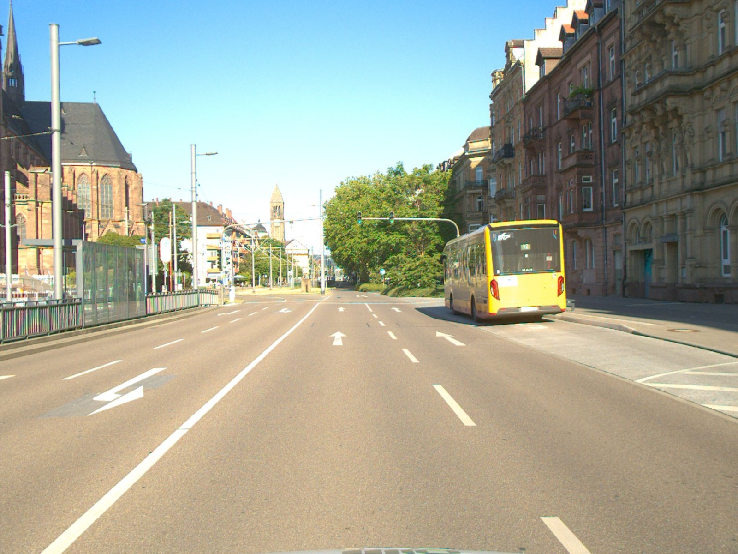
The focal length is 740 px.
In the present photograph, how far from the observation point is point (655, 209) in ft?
123

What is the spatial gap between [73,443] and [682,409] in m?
6.74

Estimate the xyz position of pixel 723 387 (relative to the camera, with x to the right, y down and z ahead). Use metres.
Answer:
(4.77, 1.42, 10.08)

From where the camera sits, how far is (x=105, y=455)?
6.69m

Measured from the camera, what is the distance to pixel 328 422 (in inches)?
322

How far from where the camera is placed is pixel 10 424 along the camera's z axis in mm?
8510

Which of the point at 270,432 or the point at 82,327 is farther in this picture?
the point at 82,327

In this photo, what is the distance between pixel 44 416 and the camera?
9013mm

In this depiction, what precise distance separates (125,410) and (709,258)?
97.8 feet

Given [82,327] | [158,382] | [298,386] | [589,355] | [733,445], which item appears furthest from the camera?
[82,327]

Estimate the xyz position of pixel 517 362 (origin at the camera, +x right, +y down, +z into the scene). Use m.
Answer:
(2.74, 1.51, 13.76)

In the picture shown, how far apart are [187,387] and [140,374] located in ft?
7.48

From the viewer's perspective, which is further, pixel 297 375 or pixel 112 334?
pixel 112 334

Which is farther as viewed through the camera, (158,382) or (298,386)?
(158,382)

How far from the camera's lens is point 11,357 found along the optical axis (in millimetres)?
16973

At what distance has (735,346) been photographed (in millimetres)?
14382

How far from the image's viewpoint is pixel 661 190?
37.1 metres

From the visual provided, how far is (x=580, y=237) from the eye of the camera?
162 feet

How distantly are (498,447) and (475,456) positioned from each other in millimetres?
442

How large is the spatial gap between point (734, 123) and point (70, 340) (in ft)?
87.5

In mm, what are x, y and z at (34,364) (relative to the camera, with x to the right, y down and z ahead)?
(-7064, 1764, 15687)

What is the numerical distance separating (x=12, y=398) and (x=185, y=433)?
4431 millimetres

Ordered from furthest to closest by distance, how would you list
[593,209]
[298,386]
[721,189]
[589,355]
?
[593,209], [721,189], [589,355], [298,386]
